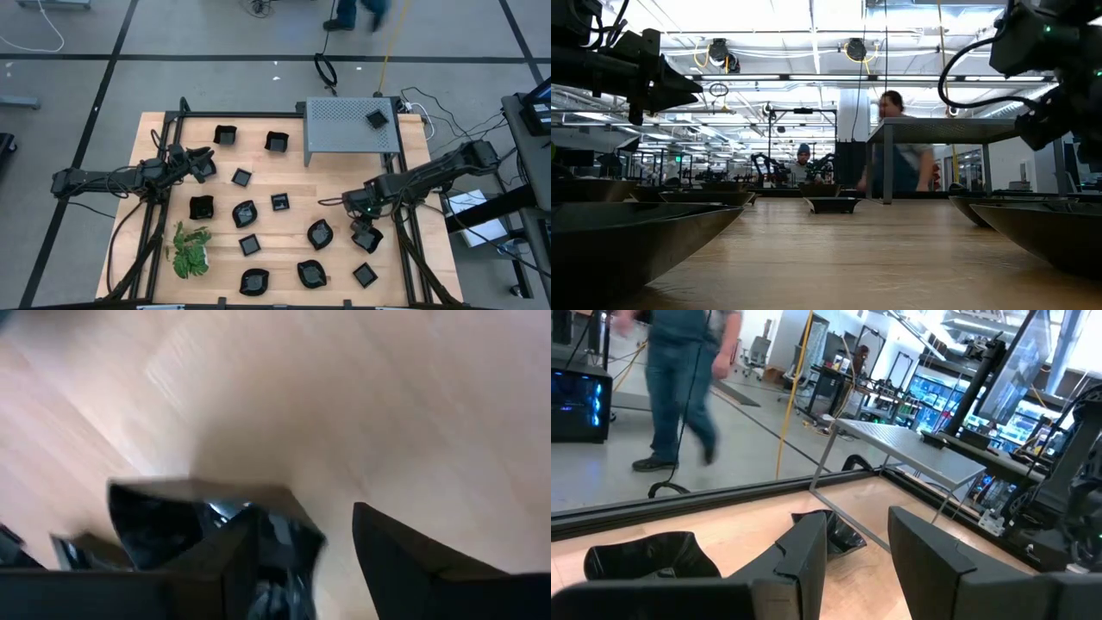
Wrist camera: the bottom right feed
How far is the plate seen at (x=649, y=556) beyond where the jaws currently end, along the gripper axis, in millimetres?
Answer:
Around 119 mm forward.
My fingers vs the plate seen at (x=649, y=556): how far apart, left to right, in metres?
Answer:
My estimate is 0.180 m to the left.
